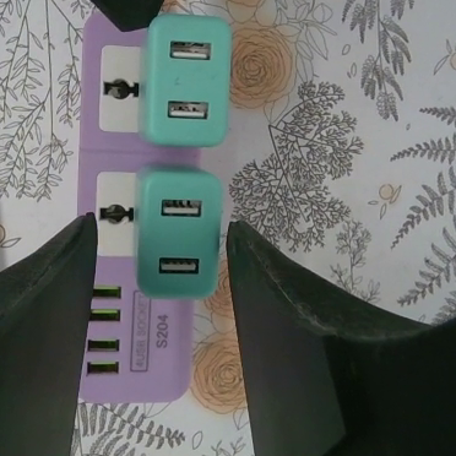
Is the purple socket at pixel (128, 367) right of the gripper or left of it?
left
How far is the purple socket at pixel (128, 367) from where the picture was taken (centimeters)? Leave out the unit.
19.6
